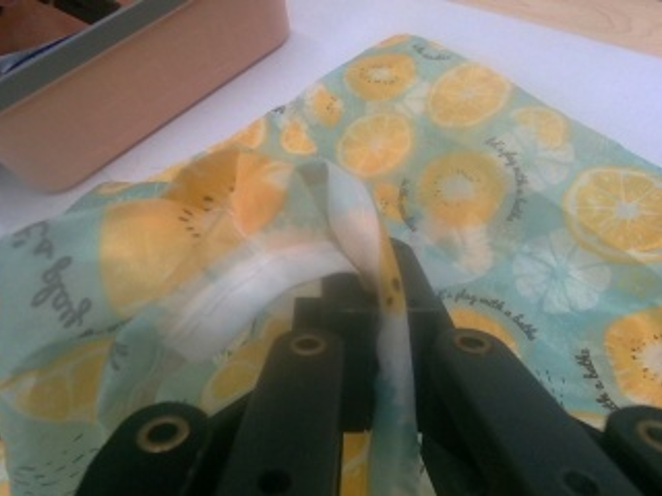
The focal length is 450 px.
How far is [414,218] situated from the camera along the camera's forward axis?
9.67 inches

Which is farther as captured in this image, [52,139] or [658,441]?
[52,139]

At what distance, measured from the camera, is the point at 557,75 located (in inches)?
12.21

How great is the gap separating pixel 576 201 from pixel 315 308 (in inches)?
7.36

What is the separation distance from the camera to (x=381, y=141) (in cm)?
28.4

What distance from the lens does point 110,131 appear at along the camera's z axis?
31.7 centimetres

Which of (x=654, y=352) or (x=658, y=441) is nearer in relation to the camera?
(x=658, y=441)

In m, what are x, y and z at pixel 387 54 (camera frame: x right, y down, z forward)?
(0.040, -0.136, 0.316)

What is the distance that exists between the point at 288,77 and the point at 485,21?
0.163m

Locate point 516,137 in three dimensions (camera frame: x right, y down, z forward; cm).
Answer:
(10.6, -6.3, 25.9)

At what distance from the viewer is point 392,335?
0.263ft

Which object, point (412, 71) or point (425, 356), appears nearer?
point (425, 356)

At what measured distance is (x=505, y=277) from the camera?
212 millimetres

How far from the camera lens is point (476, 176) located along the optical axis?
0.825ft

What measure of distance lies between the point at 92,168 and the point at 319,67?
0.190 m

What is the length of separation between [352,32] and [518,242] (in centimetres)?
25.2

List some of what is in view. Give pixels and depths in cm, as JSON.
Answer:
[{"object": "tray", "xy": [121, 102], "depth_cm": 30.9}]

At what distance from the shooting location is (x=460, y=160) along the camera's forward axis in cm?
26.1
